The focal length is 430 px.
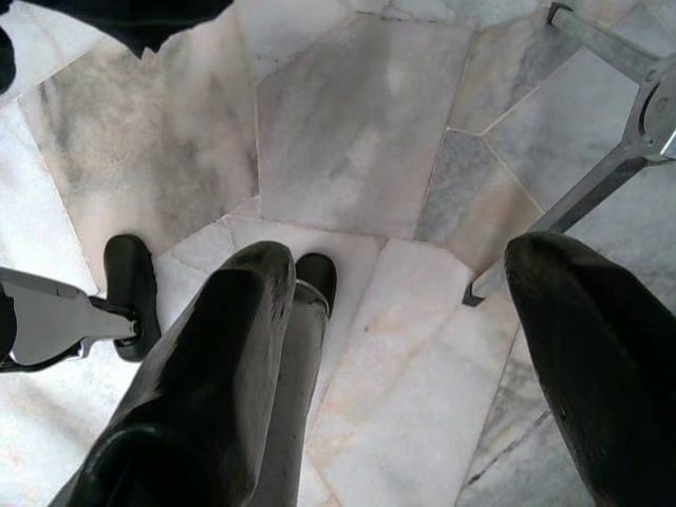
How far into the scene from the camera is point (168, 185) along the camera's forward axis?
2.062ft

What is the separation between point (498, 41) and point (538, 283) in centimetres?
63.5

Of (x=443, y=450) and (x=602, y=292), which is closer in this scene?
(x=602, y=292)

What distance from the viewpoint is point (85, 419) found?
656mm

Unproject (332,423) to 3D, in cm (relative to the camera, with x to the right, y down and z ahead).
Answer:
(-0.9, 26.7, 64.6)

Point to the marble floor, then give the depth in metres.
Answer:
(348, 116), 0.615 metres

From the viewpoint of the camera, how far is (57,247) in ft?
2.10

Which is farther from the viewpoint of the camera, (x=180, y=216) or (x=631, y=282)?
(x=180, y=216)

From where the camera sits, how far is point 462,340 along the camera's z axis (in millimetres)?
631

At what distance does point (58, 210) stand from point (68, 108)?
0.494ft

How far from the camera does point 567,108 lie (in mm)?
614

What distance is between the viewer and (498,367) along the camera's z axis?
0.63m

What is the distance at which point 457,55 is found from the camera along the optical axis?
61.2cm

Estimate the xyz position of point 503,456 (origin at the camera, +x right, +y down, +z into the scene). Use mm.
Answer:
(248, 317, 641)

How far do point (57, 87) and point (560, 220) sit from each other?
0.69 m

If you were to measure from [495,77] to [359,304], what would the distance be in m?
0.38

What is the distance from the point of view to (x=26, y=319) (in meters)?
0.36
